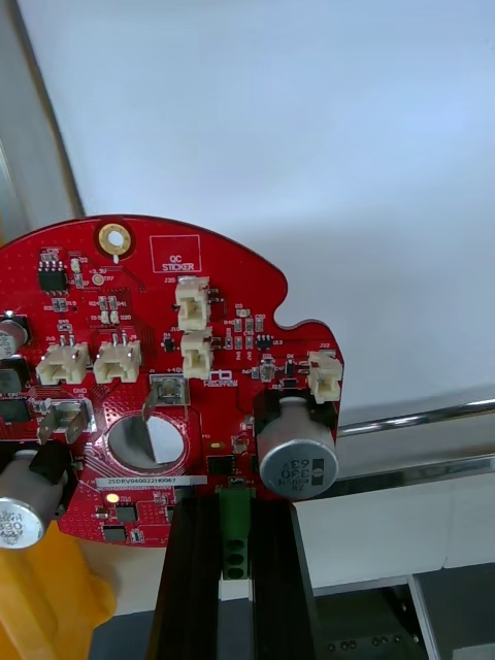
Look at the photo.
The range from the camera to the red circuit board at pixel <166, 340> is 9.6 centimetres.
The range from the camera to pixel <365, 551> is 26.2 centimetres.
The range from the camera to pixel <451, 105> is 16.2 centimetres.
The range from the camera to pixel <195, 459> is 10.7 centimetres.
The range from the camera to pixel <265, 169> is 16.7 centimetres.
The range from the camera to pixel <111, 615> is 24.5 centimetres.
